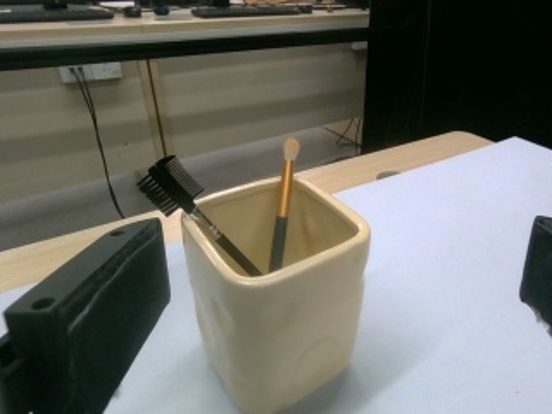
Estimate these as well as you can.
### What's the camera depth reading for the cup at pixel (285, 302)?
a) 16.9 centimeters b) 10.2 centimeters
a

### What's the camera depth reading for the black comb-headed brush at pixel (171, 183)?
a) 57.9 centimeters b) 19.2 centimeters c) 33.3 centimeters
b

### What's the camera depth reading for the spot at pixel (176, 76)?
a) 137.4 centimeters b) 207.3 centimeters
a

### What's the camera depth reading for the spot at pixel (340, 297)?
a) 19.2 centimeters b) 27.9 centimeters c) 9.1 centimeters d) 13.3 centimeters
a

